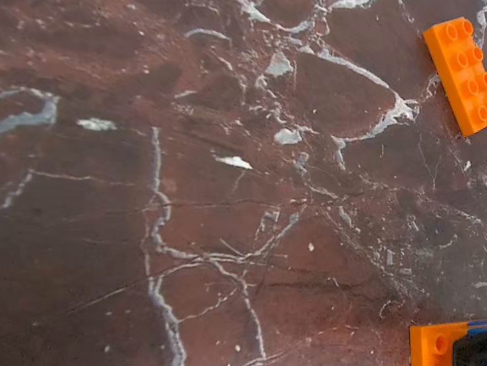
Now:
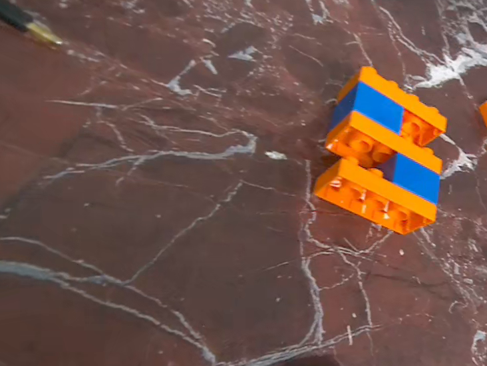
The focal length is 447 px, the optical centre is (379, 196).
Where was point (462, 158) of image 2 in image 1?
[399, 106]
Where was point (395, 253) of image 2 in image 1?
[302, 250]
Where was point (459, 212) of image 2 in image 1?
[394, 180]
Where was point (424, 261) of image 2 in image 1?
[344, 254]
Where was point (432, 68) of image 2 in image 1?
out of view
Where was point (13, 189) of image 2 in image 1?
out of view
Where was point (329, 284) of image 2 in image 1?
[196, 310]
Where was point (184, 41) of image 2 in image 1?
out of view
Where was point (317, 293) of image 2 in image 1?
[175, 326]
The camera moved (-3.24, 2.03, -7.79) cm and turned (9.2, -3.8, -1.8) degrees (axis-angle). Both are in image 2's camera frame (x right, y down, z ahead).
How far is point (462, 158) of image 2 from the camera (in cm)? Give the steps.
Same point in image 1: (399, 106)
Lens distortion: small, but non-square pixels can throw off triangulation
Depth by eye ~ 32.8 cm
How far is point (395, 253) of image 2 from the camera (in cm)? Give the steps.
Same point in image 1: (302, 250)
Lens distortion: small
Without the rotation = (302, 250) rotated by (-9.2, 3.8, 1.8) degrees = (327, 322)
Shift in y = 322 - 253 = 69 px
Pixels from centre = 322 - 196 = 126 px
Depth = (focal length * move down - pixels from centre * move ahead) / shift = (447 * 2.03 - 126 * (-7.79)) / 69 = (907.41 - (-981.54)) / 69 = 1888.95 / 69 = 27.4 cm
